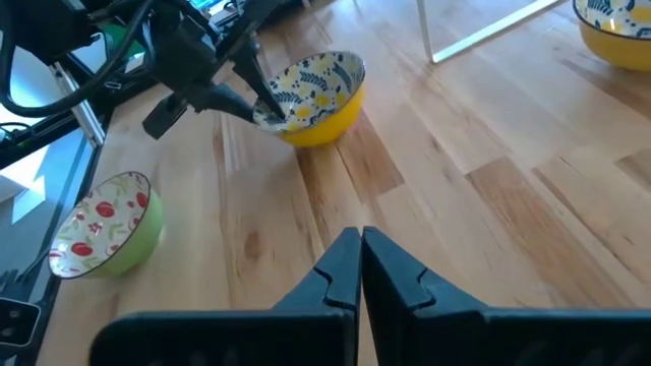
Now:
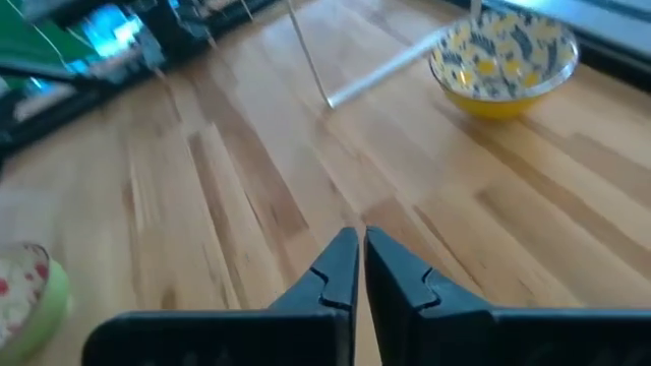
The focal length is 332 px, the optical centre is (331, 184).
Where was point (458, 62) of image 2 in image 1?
[605, 8]
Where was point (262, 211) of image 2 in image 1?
[354, 164]
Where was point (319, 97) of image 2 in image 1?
[423, 53]
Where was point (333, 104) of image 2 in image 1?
[437, 60]
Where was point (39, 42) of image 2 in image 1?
hidden
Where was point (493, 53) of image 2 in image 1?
out of view
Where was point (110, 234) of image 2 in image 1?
[200, 176]
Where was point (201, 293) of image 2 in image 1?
[287, 238]
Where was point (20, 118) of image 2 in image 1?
[127, 70]
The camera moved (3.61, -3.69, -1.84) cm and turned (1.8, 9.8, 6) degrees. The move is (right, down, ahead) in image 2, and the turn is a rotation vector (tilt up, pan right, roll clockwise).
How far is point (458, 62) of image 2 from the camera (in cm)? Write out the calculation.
Same point in image 1: (605, 8)
Lens distortion: small
Without the rotation = (605, 8) rotated by (-1.8, -9.8, -6) degrees = (501, 18)
Shift in y = 18 - 62 = -44 px
Pixels from centre = 18 - 184 = -166 px
Depth = (focal length * move down - pixels from centre * move ahead) / shift = (332 * (-3.69) - (-166) * (-1.84)) / (-44) = (-1225.08 - 305.44) / (-44) = -1530.52 / (-44) = 34.8 cm
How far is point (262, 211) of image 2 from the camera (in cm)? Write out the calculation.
Same point in image 1: (354, 164)
Lens distortion: small
Without the rotation = (354, 164) rotated by (-1.8, -9.8, -6) degrees = (295, 175)
Shift in y = 175 - 211 = -36 px
Pixels from centre = 175 - 184 = -9 px
Depth = (focal length * move down - pixels from centre * move ahead) / shift = (332 * (-3.69) - (-9) * (-1.84)) / (-36) = (-1225.08 - 16.56) / (-36) = -1241.64 / (-36) = 34.5 cm
